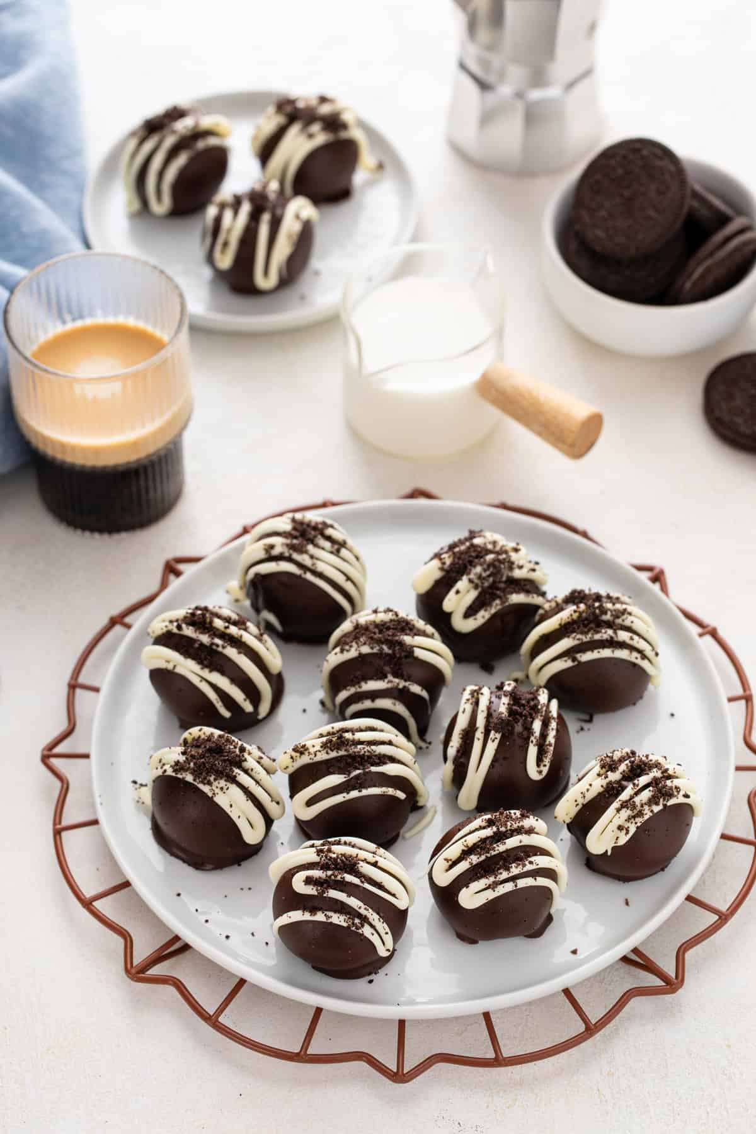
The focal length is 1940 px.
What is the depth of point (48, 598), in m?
0.73
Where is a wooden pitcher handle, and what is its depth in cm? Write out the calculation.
Position in the image: (542, 408)
Edge pixels: (481, 374), (596, 439)
Span in pixels = √((596 − 481)² + (439 − 374)²) = 132 px
Physical span ≈ 5.0 cm
Depth = focal length × physical span ÷ span in pixels = 1940 × 5.0 ÷ 132 = 73.5 cm
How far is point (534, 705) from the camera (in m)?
0.64
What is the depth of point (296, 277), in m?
0.81
